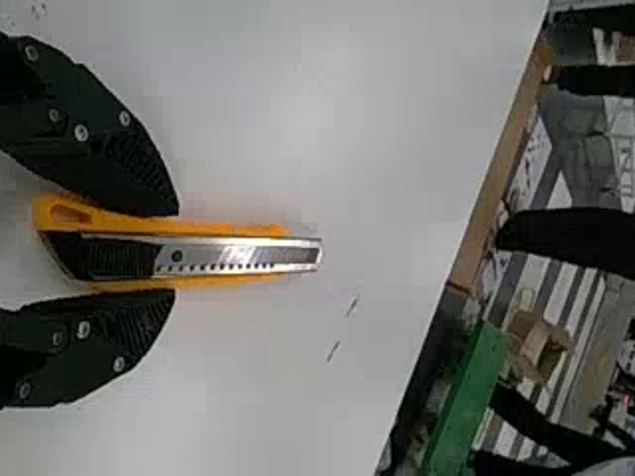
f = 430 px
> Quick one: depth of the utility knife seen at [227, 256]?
8.2 in
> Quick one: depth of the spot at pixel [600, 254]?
84.2 in
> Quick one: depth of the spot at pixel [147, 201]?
6.7 in
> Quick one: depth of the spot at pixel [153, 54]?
7.1 in
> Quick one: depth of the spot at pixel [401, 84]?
12.0 in
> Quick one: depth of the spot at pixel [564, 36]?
100.7 in
